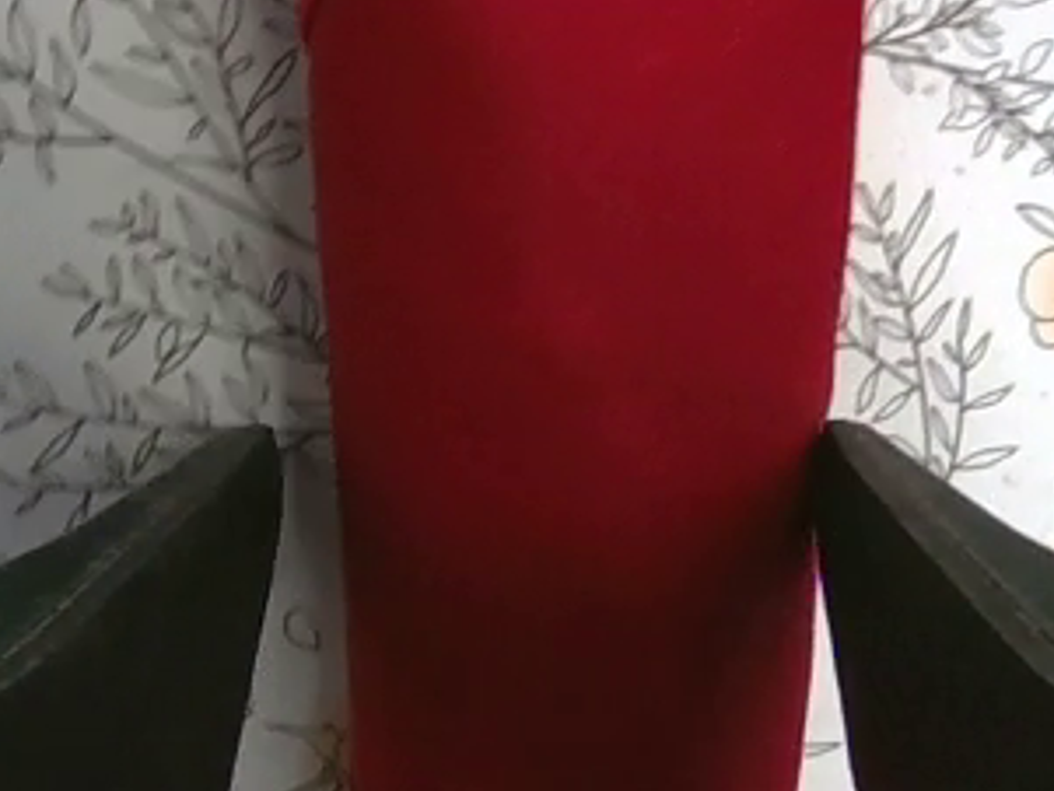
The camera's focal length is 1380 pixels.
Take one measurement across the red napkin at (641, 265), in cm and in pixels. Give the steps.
Real size ≈ 5.3 cm
Endpoints: (324, 263), (842, 267)
Size in the image = √((842 - 324)² + (267 - 263)²) = 518 px
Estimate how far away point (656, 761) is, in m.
0.15
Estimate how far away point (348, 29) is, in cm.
12.7
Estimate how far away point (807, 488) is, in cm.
15.0
